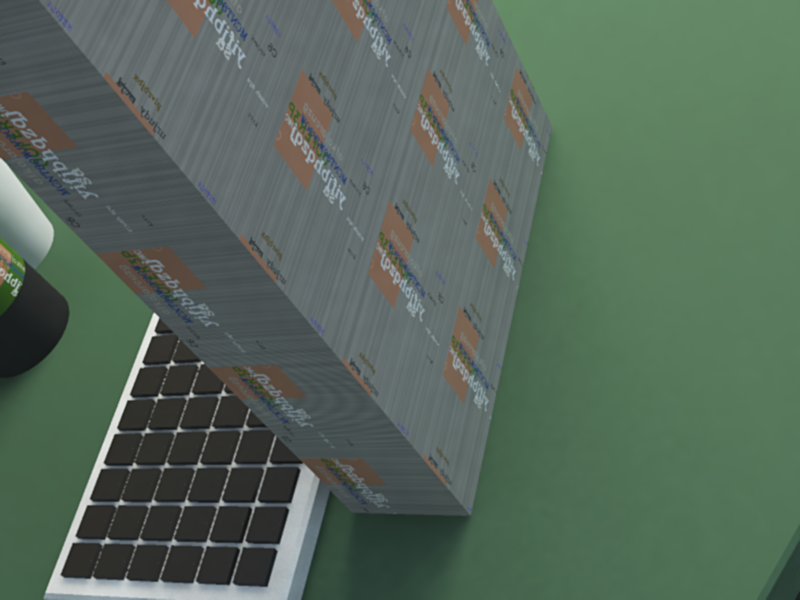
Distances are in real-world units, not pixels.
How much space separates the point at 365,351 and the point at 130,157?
12.1 cm

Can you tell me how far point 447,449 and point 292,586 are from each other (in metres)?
0.089

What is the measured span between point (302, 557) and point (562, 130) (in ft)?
0.813

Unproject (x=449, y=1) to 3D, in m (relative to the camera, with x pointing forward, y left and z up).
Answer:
(0.500, -0.021, 0.125)

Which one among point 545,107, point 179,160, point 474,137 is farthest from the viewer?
point 545,107

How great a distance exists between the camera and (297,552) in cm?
49.9

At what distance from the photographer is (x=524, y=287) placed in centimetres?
54.8

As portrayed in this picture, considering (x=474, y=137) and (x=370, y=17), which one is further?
(x=474, y=137)

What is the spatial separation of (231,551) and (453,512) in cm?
9.8

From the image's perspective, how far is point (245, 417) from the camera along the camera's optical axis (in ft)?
1.817

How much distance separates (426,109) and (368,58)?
1.87 inches

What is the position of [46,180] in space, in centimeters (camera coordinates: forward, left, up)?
(35.3, 10.4, 3.5)

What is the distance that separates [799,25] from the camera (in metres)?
0.571

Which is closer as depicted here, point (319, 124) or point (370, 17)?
point (319, 124)

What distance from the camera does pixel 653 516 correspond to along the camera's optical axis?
0.455m

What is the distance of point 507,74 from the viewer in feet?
1.811

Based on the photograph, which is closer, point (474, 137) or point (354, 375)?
point (354, 375)

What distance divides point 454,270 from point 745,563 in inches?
6.25

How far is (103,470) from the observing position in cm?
56.9

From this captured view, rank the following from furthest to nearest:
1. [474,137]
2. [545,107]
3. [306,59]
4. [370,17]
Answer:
1. [545,107]
2. [474,137]
3. [370,17]
4. [306,59]

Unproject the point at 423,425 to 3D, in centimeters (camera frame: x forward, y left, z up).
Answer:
(45.5, -0.9, -4.8)

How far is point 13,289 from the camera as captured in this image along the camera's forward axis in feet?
2.099

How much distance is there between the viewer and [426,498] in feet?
1.586
